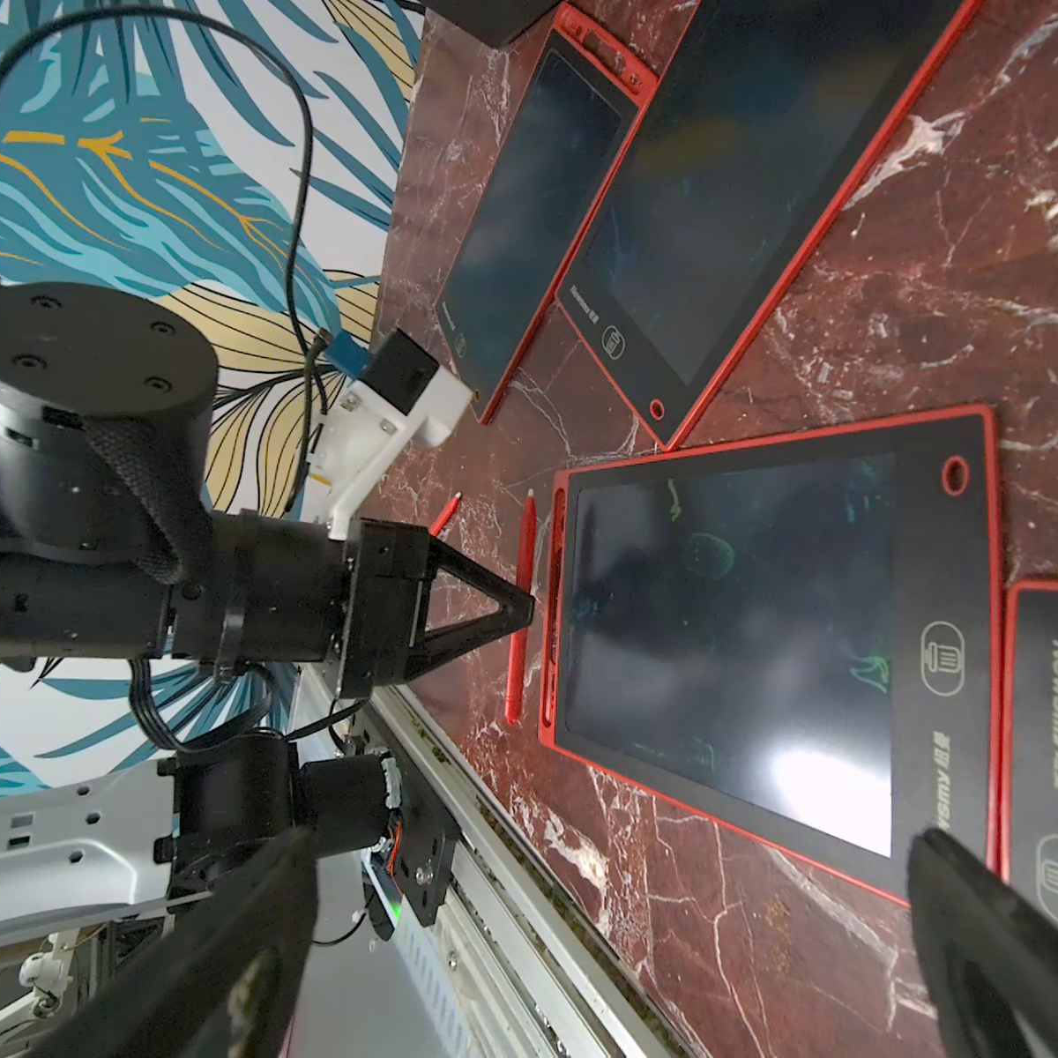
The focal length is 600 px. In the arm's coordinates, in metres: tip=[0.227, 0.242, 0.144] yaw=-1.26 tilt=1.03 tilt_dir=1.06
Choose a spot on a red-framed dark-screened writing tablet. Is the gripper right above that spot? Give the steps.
Red-framed dark-screened writing tablet: pixel (771, 582)
Spot straight below the gripper: (934, 769)
Offset right in the picture ~ -0.052 m
Offset up in the picture ~ 0.058 m
Picture right, in the arm's axes = (cos(yaw), sin(yaw)) = (cos(-1.26), sin(-1.26)) = (0.306, -0.952)
Picture up, in the arm's axes = (-sin(yaw), cos(yaw)) = (0.952, 0.306)
Move = offset right * picture right + offset up * picture up = -0.052 * (0.306, -0.952) + 0.058 * (0.952, 0.306) = (0.039, 0.067) m
New position = tip + move = (0.227, 0.242) + (0.039, 0.067) = (0.266, 0.309) m
Distance to move = sqrt(0.039**2 + 0.067**2) = 0.078 m
Lined up (within 0.02 m)? 0.078 >= 0.02, so no
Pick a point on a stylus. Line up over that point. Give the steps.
Stylus: pixel (530, 516)
Spot straight below the gripper: (934, 769)
Offset right in the picture ~ -0.220 m
Offset up in the picture ~ 0.110 m
Picture right, in the arm's axes = (cos(yaw), sin(yaw)) = (cos(-1.26), sin(-1.26)) = (0.306, -0.952)
Picture up, in the arm's axes = (-sin(yaw), cos(yaw)) = (0.952, 0.306)
Move = offset right * picture right + offset up * picture up = -0.220 * (0.306, -0.952) + 0.110 * (0.952, 0.306) = (0.037, 0.243) m
New position = tip + move = (0.227, 0.242) + (0.037, 0.243) = (0.264, 0.485) m
Distance to move = sqrt(0.037**2 + 0.243**2) = 0.246 m
Lined up before moving (within 0.02 m)? 0.246 >= 0.02, so no
